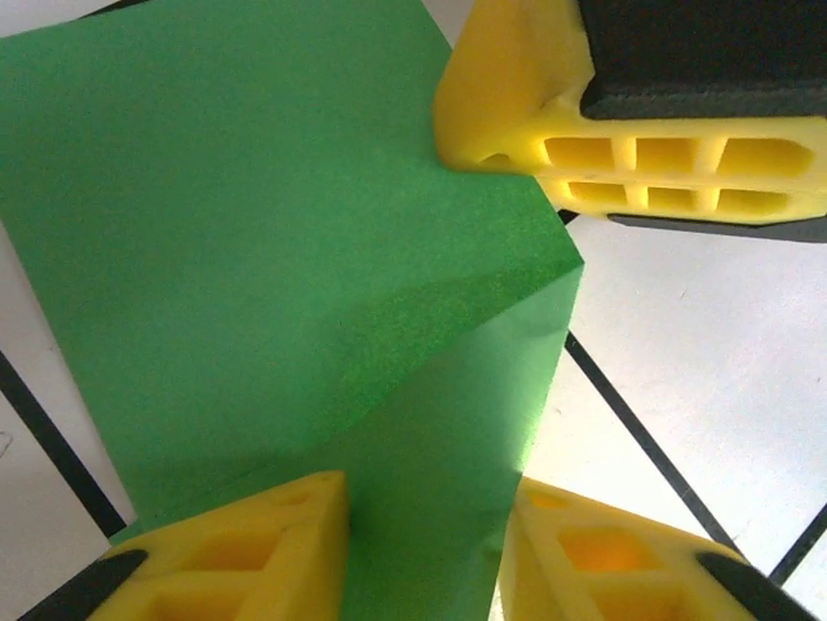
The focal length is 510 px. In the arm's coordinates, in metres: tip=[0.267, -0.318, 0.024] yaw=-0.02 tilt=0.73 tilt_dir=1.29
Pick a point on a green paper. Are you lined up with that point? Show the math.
Green paper: pixel (279, 298)
Spot straight below the gripper: (412, 496)
Offset right in the picture ≈ -0.027 m
Offset up in the picture ≈ 0.039 m
Picture right, in the arm's axes = (cos(yaw), sin(yaw)) = (cos(-0.02), sin(-0.02)) = (1.000, -0.020)
Picture up, in the arm's axes = (-sin(yaw), cos(yaw)) = (0.020, 1.000)
Move = offset right × picture right + offset up × picture up = -0.027 × (1.000, -0.020) + 0.039 × (0.020, 1.000) = (-0.026, 0.040) m
Goal = tip + move = (0.267, -0.318) + (-0.026, 0.040) = (0.241, -0.278) m
Distance to move = √((-0.026)² + 0.040²) = 0.048 m
Lined up (within 0.02 m)? 0.048 ≥ 0.02, so no
